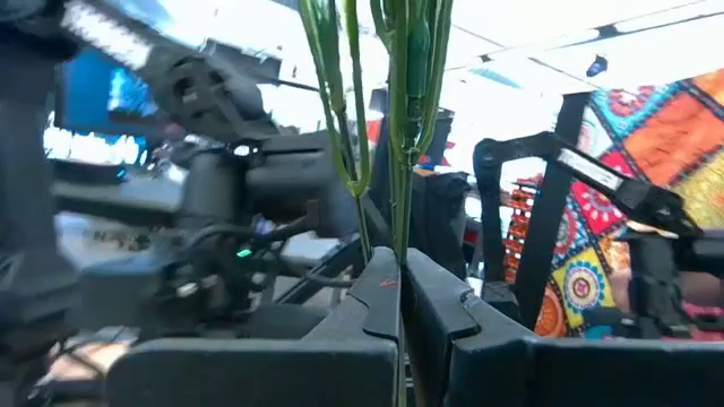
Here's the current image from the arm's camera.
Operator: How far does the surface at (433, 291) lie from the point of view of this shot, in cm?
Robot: 8cm.
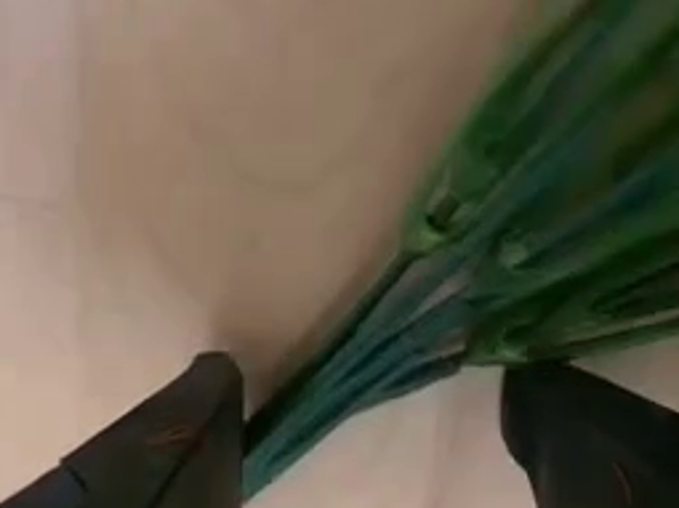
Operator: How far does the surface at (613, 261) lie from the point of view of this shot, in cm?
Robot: 9cm.
